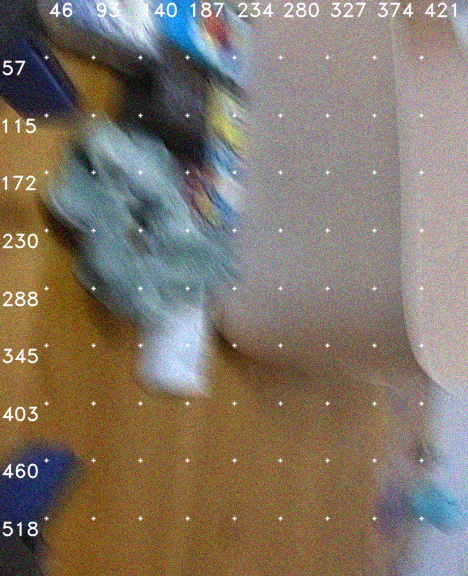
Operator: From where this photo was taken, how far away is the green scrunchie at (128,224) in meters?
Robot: It's about 0.215 metres away.
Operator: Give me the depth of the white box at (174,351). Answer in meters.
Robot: Looks like 0.246 metres.
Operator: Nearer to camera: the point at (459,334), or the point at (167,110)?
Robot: The nearer one is the point at (167,110).
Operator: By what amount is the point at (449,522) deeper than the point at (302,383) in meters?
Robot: Estimated 0.200 metres.
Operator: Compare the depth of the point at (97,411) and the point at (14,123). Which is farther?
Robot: The point at (97,411) is the more distant one.
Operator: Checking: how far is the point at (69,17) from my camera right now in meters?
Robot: Close to 0.192 metres.
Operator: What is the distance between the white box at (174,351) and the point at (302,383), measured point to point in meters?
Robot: That's roughly 0.155 metres.
